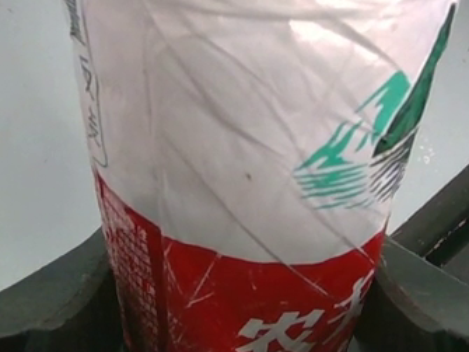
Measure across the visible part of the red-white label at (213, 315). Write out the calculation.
True span ≈ 4.0 cm
Edge pixels: (119, 297), (348, 341)
Span in pixels = √((348 - 119)² + (341 - 297)²) = 233 px
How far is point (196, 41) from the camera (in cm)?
6.0
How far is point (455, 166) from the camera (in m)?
0.346
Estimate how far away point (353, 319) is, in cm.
9.4
